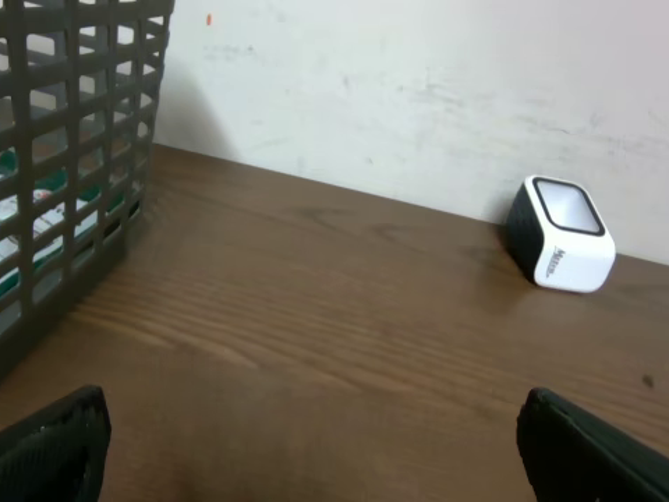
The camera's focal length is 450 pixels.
<question>I need to know which of the surface at (x=591, y=113) and the surface at (x=52, y=113) is farther from the camera.</question>
<answer>surface at (x=591, y=113)</answer>
<question>Work out how far the surface at (x=85, y=297) is from the camera's viewpoint. In m, please. Digits only.</question>
<answer>0.339</answer>
<question>Could you estimate how far the surface at (x=566, y=56) is from the camera in m? Digits only.</question>
<answer>0.535</answer>
<question>Check which of the surface at (x=535, y=80) and the surface at (x=255, y=360) is farther from the camera.</question>
<answer>surface at (x=535, y=80)</answer>
<question>Tell me how far into the scene the surface at (x=286, y=60) sits, measured from the camera. In m, please. Digits only.</question>
<answer>0.561</answer>
